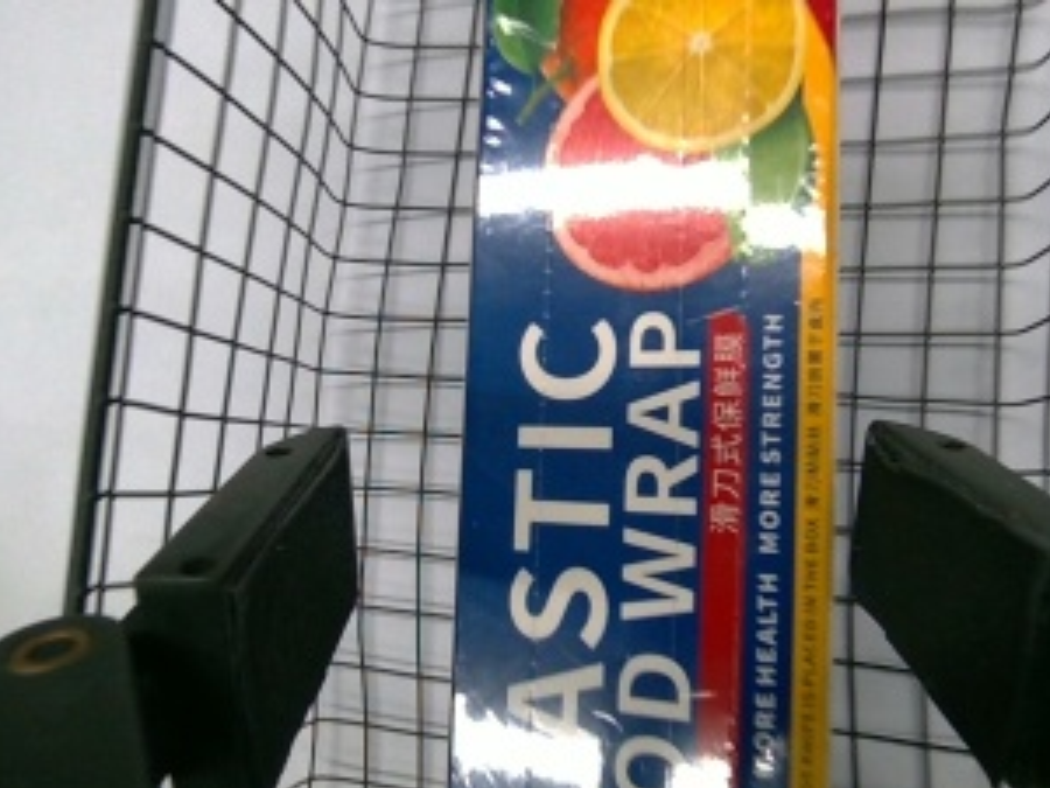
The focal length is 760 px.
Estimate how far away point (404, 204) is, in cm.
18.3
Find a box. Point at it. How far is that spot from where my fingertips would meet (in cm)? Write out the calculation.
Where the fingertips would meet: pixel (601, 464), depth ≈ 11.2 cm
Box: pixel (642, 586), depth ≈ 10.1 cm
Ahead = object depth − fingertip depth = 10.1 − 11.2 = -1.1 cm
Right of the fingertips ≈ 0.5 cm
Down from the fingertips ≈ 1.6 cm
Straight-line distance = √(ahead² + right² + down²) = √((-1.1)² + 0.5² + 1.6²) = 2.0 cm
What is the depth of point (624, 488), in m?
0.10
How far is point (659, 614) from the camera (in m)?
0.10
